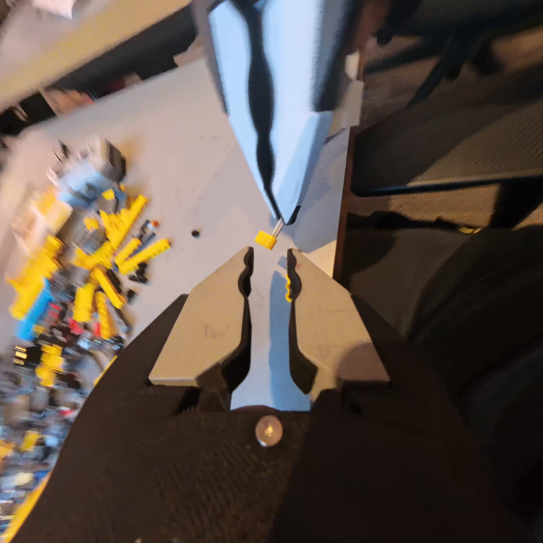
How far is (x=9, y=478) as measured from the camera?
9.89 inches

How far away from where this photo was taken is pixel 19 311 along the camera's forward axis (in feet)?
1.012

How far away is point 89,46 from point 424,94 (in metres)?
0.903

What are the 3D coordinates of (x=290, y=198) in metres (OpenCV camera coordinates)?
(0.011, -0.042, 0.130)

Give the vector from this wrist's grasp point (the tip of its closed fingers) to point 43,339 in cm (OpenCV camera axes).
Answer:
(-29.6, 10.3, 14.4)

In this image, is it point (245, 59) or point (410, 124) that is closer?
point (245, 59)

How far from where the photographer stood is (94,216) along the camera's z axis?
1.065 ft

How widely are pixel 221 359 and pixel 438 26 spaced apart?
795 millimetres

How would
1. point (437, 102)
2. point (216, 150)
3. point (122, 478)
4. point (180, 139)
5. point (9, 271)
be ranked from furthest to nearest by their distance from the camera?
point (9, 271) → point (180, 139) → point (216, 150) → point (437, 102) → point (122, 478)

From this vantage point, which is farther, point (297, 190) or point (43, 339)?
point (43, 339)

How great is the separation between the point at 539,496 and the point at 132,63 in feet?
2.023

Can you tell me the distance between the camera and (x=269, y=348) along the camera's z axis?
0.574ft

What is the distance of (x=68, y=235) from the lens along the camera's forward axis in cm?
34.0

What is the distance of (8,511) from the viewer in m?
0.237

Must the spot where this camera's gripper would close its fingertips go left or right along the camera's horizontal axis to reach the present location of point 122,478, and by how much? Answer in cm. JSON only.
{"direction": "left", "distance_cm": 2.8}

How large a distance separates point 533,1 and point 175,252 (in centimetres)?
78.0

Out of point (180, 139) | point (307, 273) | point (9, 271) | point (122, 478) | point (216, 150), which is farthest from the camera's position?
point (9, 271)

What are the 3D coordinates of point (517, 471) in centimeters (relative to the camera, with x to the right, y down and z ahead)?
(9.8, 8.0, 9.1)

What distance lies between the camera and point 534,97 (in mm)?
172

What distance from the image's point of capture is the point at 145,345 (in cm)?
7.3

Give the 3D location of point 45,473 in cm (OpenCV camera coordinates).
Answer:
(-23.1, 20.6, 23.3)

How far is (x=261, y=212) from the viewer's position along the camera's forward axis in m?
0.210

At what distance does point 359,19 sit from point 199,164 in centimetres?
21.9

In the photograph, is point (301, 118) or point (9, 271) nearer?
point (301, 118)

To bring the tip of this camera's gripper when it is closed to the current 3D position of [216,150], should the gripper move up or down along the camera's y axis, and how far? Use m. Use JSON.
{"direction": "up", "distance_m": 0.120}

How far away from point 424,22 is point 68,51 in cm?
68.5

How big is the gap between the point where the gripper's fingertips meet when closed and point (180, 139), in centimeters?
23.3
